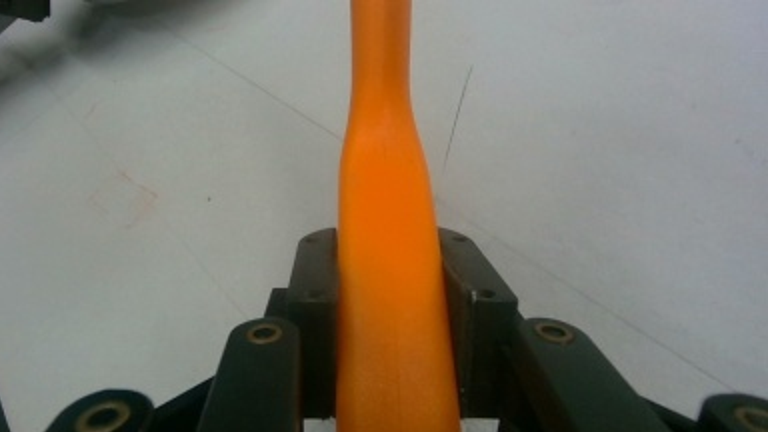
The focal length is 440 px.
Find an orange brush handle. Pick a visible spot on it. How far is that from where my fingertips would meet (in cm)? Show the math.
Where the fingertips would meet: pixel (377, 265), depth ≈ 11.2 cm
Orange brush handle: pixel (395, 407), depth ≈ 7.4 cm
Ahead = object depth − fingertip depth = 7.4 − 11.2 = -3.8 cm
Right of the fingertips ≈ 0.0 cm
Down from the fingertips ≈ 2.2 cm
Distance = √(ahead² + right² + down²) = √((-3.8)² + 0.0² + 2.2²) = 4.4 cm
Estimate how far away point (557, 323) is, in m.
0.073
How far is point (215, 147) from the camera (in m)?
0.242
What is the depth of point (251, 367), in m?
0.063
